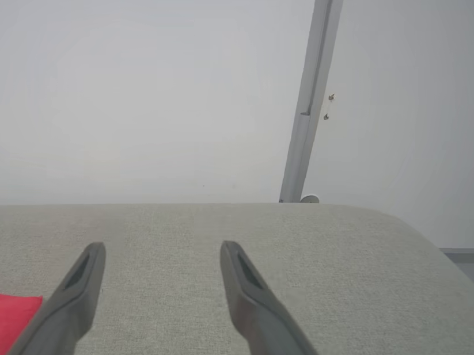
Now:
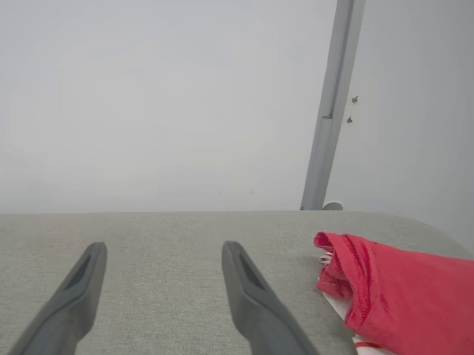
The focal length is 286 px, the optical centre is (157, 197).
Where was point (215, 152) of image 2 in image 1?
[199, 145]
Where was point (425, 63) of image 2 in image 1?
[398, 63]
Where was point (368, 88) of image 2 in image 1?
[345, 86]
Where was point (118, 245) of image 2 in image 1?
[105, 235]
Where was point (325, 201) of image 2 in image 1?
[303, 194]
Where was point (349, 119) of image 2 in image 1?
[326, 116]
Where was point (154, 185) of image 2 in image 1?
[139, 177]
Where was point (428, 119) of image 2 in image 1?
[399, 117]
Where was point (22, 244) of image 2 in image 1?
[11, 235]
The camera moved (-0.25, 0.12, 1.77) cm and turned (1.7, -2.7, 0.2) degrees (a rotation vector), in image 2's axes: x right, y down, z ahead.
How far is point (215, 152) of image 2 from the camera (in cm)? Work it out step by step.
Same point in image 1: (199, 145)
Lens distortion: small
Without the rotation = (199, 145) rotated by (-1.7, 2.7, -0.2) degrees = (212, 153)
Disparity in x = 212 - 215 = -3 px, too small to triangulate
Estimated depth ≈ 58.2 cm
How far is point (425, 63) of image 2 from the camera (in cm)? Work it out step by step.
Same point in image 1: (398, 63)
Lens distortion: too large to triangulate
Estimated depth ≈ 52.3 cm
